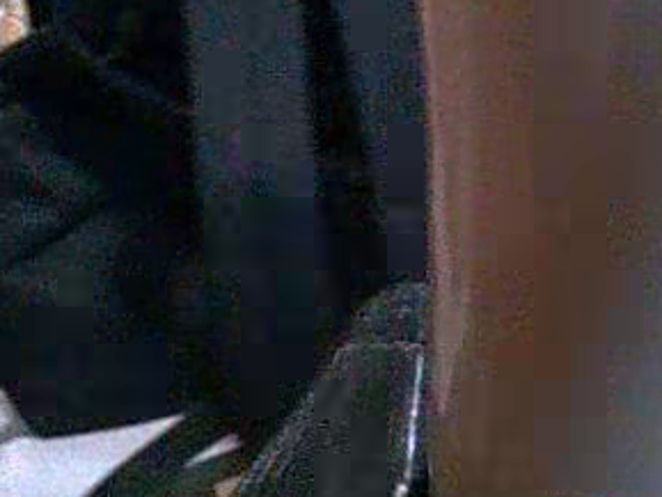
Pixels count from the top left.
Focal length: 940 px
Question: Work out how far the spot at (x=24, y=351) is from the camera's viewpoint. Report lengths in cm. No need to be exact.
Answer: It's roughly 45 cm from the lens.

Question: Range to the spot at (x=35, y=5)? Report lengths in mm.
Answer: 437 mm or so.

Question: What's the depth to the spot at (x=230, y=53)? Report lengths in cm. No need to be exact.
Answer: It's 34 cm away.

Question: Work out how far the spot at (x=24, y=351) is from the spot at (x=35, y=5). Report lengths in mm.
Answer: Just about 157 mm.

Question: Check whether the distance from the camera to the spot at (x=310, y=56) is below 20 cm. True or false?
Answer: false

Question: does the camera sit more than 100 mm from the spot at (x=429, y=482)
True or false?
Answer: false

